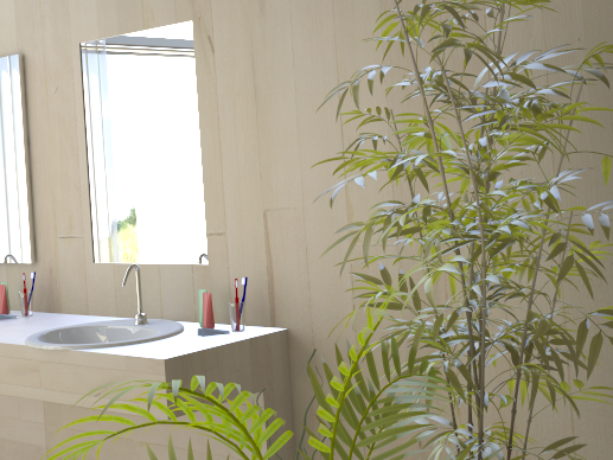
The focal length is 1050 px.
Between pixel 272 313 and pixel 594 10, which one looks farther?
pixel 272 313

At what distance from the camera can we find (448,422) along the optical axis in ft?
8.12

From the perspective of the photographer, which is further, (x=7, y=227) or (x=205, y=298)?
(x=7, y=227)

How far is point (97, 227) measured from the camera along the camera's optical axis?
4136 millimetres

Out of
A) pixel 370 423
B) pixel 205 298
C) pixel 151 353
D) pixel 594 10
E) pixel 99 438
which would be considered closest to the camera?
pixel 370 423

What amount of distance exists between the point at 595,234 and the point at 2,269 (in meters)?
2.77

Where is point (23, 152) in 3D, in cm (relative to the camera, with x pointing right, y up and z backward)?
(-117, 32, -438)

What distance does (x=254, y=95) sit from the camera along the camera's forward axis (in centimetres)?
351

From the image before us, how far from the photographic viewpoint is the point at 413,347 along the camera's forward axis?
2.18 m

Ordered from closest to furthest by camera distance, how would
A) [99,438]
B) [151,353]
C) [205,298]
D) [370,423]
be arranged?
1. [370,423]
2. [151,353]
3. [205,298]
4. [99,438]

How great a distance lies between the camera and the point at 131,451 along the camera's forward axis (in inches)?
153

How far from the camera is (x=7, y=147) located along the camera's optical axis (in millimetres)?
4450

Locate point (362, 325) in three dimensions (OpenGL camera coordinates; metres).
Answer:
(0.17, -0.29, -3.29)

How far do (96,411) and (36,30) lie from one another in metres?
1.55

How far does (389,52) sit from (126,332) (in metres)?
1.41

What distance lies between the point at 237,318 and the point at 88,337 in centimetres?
65

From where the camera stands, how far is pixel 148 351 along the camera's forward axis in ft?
10.7

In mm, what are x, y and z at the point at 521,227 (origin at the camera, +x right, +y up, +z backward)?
(457, 7, -2227)

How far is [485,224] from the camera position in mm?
2206

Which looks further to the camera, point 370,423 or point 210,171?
point 210,171

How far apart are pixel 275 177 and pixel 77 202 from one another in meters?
1.08

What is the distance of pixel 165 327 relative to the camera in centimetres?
365

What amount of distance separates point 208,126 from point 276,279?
60 centimetres
